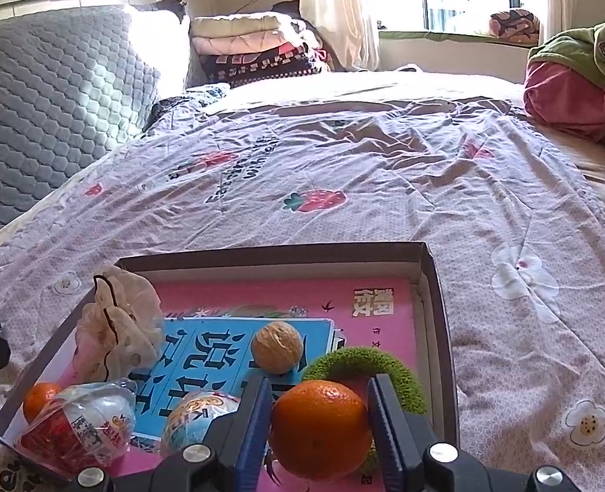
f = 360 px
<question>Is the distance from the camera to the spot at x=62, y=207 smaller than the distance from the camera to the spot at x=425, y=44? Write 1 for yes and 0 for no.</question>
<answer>1</answer>
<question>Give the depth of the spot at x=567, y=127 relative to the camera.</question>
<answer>24.1 inches</answer>
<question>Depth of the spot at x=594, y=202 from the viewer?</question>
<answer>13.9 inches</answer>
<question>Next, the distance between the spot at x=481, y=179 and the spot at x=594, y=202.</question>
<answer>6.4 inches</answer>
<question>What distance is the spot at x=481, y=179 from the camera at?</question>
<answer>16.9 inches</answer>
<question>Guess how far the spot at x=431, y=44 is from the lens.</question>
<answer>90.0 inches</answer>
